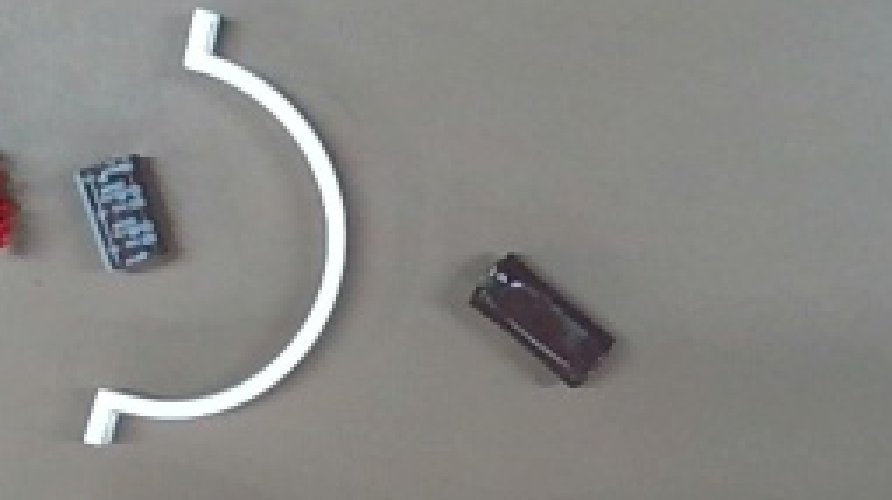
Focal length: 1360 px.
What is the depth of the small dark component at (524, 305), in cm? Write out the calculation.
True span: about 6.3 cm
Edge pixels: (486, 273), (596, 365)
Apparent span = sqrt((596 - 486)^2 + (365 - 273)^2) = 143 px
Depth = focal length * true span / apparent span = 1360 * 6.3 / 143 = 59.9 cm
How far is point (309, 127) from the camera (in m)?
0.607
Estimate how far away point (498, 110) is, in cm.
60.2
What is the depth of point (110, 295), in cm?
62.4
